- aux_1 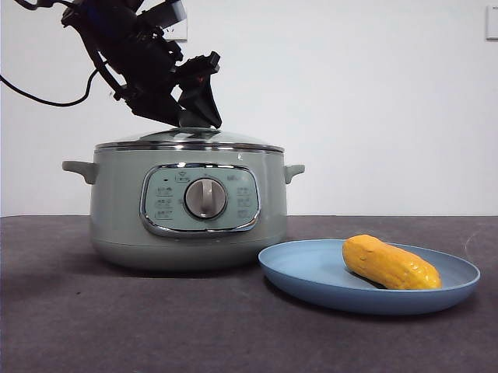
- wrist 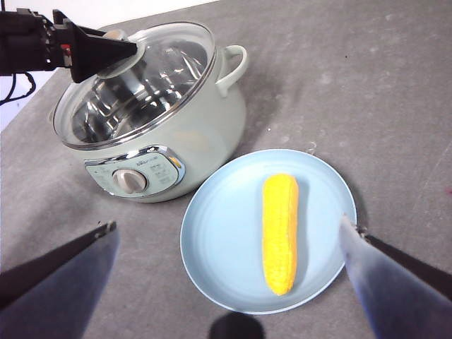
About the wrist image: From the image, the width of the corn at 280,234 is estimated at 1.4 in.
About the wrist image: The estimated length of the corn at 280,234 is 5.2 in.
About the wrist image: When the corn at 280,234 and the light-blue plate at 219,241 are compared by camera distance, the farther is the light-blue plate.
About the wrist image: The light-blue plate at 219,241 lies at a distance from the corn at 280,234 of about 3.5 in.
